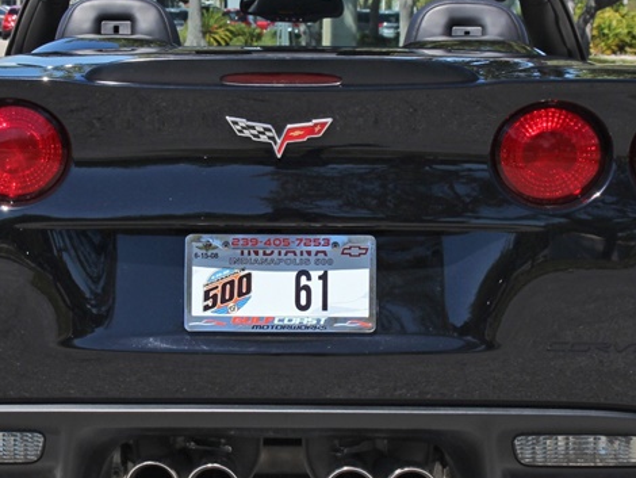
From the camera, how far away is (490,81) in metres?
3.49

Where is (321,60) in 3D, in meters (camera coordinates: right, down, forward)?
(0.01, -0.37, 3.53)

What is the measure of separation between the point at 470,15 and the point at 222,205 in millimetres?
1868

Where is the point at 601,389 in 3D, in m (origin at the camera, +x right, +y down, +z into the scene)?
(0.57, 0.30, 3.44)

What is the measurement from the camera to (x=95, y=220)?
3.40 metres

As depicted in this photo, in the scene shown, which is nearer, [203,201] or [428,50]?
[203,201]

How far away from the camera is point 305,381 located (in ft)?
11.2

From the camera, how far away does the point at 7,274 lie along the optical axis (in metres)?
3.41

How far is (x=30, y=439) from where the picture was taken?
3460 millimetres

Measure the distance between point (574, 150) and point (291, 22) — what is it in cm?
238

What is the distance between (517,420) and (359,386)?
1.06 feet

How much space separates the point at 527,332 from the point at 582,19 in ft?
124

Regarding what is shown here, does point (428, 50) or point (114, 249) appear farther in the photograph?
point (428, 50)

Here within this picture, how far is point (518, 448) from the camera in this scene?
137 inches

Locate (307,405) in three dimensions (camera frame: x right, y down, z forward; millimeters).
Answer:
(-20, 331, 3414)

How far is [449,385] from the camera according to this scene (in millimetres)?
3416

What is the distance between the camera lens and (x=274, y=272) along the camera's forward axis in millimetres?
3419

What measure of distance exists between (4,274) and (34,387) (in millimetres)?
235

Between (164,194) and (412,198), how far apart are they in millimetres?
492

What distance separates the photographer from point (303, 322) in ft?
11.2
